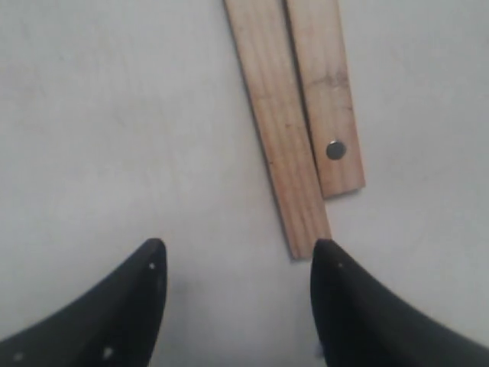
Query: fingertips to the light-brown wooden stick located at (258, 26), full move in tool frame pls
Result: 0.6 cm to the right; 7.2 cm up; 4.4 cm forward.
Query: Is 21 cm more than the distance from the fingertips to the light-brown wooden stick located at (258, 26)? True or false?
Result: True.
